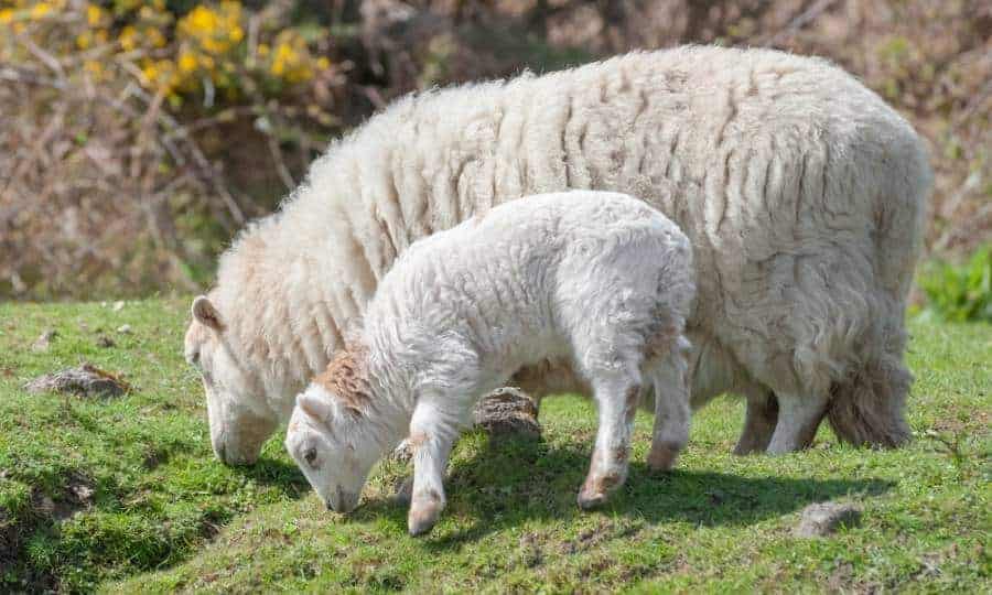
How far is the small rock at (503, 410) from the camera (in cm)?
1240.6
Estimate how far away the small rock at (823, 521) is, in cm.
924.2
